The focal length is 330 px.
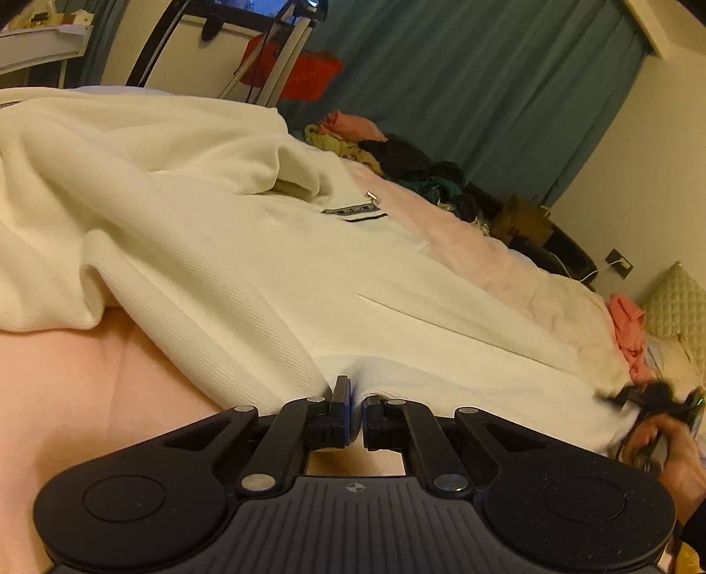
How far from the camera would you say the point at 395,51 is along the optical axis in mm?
1180

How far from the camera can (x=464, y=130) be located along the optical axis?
1.440 metres

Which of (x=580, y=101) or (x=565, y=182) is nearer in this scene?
(x=580, y=101)

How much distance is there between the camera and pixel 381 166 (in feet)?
3.856

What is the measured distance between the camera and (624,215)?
1.327 m

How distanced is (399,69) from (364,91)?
0.673 ft

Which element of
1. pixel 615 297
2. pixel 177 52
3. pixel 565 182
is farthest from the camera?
pixel 565 182

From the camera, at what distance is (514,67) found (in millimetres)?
1204

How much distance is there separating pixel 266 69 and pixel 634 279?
1.927 m

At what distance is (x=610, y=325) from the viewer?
81.0 centimetres

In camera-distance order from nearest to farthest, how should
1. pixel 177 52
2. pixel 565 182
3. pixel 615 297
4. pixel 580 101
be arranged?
pixel 615 297 < pixel 177 52 < pixel 580 101 < pixel 565 182

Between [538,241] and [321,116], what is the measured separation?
4.075ft

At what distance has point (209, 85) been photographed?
1.220 m

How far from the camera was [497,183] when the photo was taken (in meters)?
1.642

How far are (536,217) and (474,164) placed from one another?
42.7 cm

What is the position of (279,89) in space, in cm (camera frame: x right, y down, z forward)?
(-24.3, -69.8, 86.7)

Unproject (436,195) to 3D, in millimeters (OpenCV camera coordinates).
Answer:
(317, -441, 1220)

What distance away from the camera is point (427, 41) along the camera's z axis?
114.7 centimetres

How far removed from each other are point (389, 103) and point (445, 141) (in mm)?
344

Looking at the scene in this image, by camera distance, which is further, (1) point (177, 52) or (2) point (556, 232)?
(2) point (556, 232)

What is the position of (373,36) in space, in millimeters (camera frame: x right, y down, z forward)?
(79, -1238, 1125)

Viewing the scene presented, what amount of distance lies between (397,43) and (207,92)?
36.93 inches

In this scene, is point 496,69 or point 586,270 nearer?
point 496,69
